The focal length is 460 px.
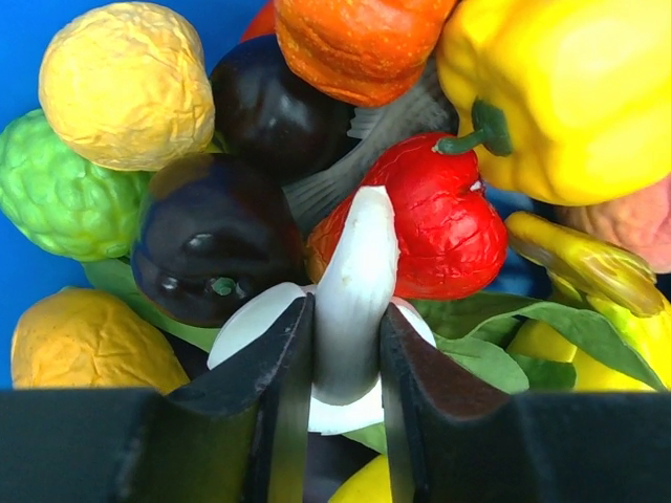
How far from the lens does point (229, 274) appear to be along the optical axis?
154mm

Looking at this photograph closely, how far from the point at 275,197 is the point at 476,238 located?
0.232 ft

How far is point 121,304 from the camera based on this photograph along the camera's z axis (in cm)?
20.3

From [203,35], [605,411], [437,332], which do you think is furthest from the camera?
[203,35]

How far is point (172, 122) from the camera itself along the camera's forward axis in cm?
15.7

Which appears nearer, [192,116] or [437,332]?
[192,116]

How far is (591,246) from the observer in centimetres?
12.8

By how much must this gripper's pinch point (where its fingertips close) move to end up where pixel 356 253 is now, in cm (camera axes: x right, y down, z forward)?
(0.2, -2.0, -2.2)

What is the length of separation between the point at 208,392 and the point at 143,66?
0.117 metres

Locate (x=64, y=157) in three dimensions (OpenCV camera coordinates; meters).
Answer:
(-0.109, -0.038, 0.185)

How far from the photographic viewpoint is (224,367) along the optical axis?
0.304 feet

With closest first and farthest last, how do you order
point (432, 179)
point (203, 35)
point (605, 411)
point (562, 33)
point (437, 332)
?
point (605, 411)
point (562, 33)
point (432, 179)
point (437, 332)
point (203, 35)

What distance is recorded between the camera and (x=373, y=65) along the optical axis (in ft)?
0.421

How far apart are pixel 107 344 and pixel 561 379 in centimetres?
18.3

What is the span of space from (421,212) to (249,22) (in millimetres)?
139

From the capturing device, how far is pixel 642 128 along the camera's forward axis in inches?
4.54

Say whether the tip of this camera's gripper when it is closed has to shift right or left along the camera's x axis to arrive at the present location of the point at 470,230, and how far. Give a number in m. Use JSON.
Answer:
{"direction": "right", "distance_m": 0.039}

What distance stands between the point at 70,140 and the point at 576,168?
0.528 feet

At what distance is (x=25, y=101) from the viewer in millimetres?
198

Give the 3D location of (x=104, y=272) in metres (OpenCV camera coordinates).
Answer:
(-0.116, 0.011, 0.230)

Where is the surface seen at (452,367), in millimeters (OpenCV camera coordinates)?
(24, 24, 91)

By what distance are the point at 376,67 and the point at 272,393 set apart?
0.094 metres

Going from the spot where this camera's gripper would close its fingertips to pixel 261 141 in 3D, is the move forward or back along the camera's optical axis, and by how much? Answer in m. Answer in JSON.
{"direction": "forward", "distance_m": 0.026}

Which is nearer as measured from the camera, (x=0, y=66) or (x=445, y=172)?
(x=445, y=172)

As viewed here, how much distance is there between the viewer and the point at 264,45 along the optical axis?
173mm

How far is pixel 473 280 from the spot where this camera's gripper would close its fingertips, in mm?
44

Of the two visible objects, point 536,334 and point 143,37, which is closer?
point 143,37
